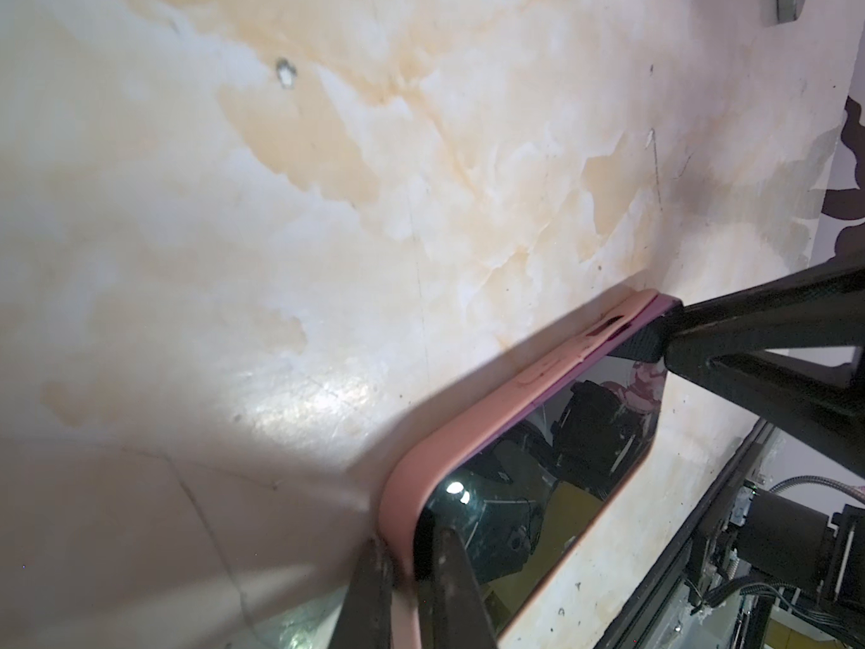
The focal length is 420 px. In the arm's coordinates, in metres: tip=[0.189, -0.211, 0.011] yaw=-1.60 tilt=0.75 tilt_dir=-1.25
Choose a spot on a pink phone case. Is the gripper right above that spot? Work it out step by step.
Pink phone case: pixel (455, 451)
Going straight down, the gripper lands at: (381, 546)
Gap right in the image ≈ 0.013 m
Gap up in the image ≈ 0.022 m
Image right, in the arm's axes = (cos(yaw), sin(yaw)) = (cos(-1.60), sin(-1.60)) = (-0.029, -1.000)
Image up, in the arm's axes = (-sin(yaw), cos(yaw)) = (1.000, -0.029)
Move = gap right * image right + gap up * image up = 0.013 * (-0.029, -1.000) + 0.022 * (1.000, -0.029) = (0.022, -0.014) m
Target = tip + move = (0.189, -0.211) + (0.022, -0.014) = (0.211, -0.225) m
Length of the move = sqrt(0.022^2 + (-0.014)^2) = 0.026 m
Lined up (within 0.02 m)? 0.026 >= 0.02, so no
